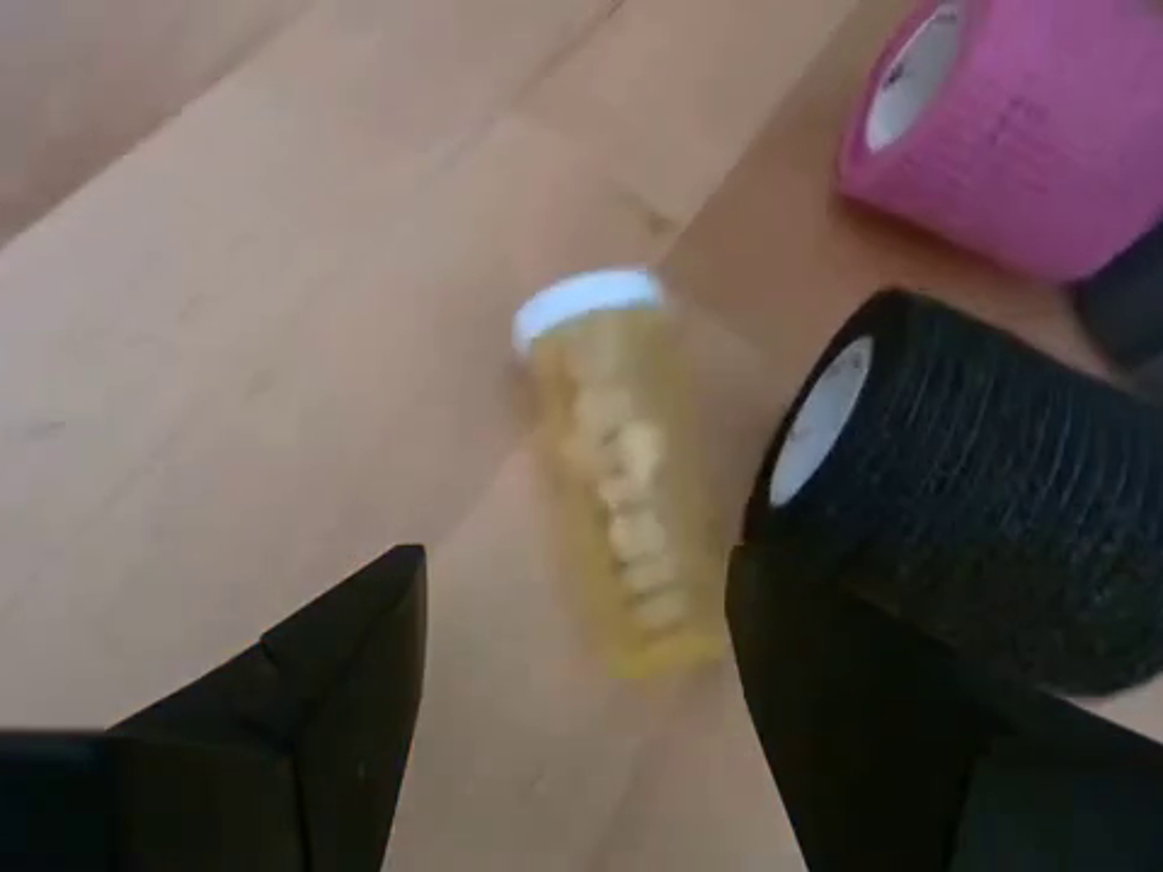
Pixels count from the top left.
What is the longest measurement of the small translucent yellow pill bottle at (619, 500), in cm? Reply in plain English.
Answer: around 7.0 centimeters
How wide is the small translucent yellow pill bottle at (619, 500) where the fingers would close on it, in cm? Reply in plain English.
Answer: Something like 2.8 centimeters.
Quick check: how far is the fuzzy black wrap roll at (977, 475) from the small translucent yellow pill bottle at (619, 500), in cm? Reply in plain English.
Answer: ~5.6 centimeters
